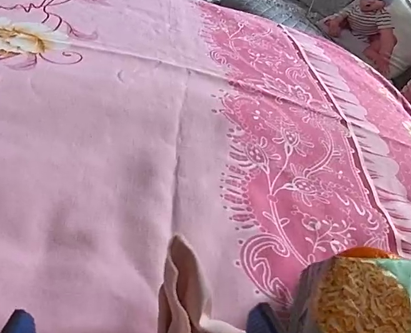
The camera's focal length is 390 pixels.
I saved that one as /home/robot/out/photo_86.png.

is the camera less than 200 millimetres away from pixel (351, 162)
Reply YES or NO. NO
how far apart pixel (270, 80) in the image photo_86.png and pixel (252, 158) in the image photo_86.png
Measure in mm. 139
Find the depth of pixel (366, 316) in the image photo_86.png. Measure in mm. 132
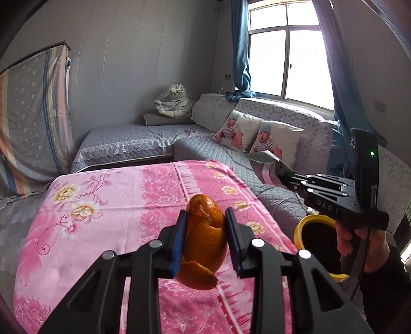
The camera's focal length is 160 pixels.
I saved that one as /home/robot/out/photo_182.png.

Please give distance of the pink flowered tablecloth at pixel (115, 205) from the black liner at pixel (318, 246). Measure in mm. 697
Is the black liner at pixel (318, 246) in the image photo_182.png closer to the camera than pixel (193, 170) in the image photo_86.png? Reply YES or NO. NO
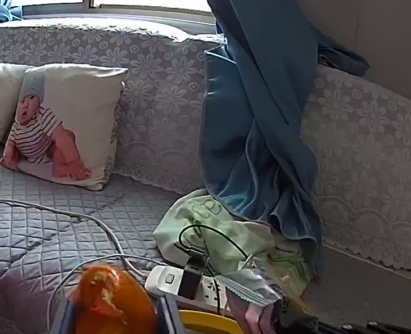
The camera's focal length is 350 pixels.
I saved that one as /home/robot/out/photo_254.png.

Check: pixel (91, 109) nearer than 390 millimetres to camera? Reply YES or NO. NO
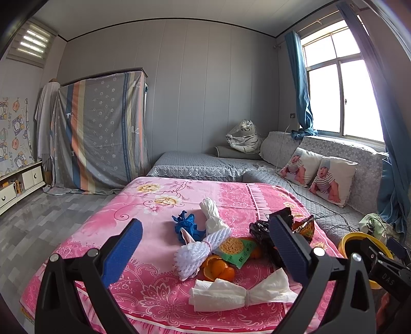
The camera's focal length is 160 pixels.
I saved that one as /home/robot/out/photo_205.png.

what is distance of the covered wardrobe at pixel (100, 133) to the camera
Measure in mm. 1689
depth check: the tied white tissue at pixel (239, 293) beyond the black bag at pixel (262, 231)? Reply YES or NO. NO
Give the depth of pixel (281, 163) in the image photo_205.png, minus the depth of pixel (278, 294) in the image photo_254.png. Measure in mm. 1626
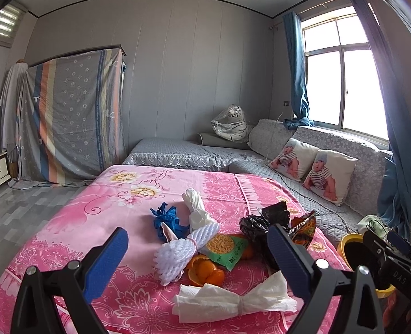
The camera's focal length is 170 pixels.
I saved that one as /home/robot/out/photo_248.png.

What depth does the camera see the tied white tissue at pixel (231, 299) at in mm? 165
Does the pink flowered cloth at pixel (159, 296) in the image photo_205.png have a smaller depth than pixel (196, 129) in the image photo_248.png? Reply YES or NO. YES
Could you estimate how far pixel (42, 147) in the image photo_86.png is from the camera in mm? 196
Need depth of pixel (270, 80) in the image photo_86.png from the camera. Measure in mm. 368
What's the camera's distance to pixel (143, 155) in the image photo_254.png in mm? 1058
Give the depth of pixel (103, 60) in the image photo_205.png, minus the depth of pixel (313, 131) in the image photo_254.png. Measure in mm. 837
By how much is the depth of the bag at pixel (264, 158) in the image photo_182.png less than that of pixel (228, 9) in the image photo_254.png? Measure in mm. 705
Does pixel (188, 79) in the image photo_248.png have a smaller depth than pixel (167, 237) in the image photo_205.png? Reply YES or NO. NO
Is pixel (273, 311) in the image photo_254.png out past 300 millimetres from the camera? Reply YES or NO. NO
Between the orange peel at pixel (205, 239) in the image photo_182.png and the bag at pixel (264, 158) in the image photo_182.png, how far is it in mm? 147
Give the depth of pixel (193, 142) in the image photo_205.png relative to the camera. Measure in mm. 2455
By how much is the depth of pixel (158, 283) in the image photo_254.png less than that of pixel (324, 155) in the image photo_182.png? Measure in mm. 344
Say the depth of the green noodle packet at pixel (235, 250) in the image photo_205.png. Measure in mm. 269
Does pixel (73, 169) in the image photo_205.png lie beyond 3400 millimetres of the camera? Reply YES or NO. NO
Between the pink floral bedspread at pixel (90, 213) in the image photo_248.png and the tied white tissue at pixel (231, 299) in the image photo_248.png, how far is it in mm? 371
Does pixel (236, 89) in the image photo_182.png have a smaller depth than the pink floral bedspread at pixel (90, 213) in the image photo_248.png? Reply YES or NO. NO
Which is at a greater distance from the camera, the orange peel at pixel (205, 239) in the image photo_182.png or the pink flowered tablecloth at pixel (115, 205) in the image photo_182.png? pink flowered tablecloth
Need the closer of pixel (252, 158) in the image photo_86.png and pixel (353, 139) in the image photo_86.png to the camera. pixel (252, 158) in the image photo_86.png
